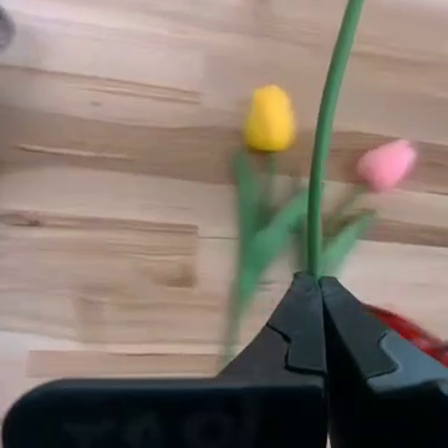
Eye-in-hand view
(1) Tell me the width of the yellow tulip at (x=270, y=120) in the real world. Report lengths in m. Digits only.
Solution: 0.035
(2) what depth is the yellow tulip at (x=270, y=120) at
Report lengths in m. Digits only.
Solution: 0.275
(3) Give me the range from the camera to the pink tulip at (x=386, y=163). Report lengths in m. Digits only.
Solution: 0.296
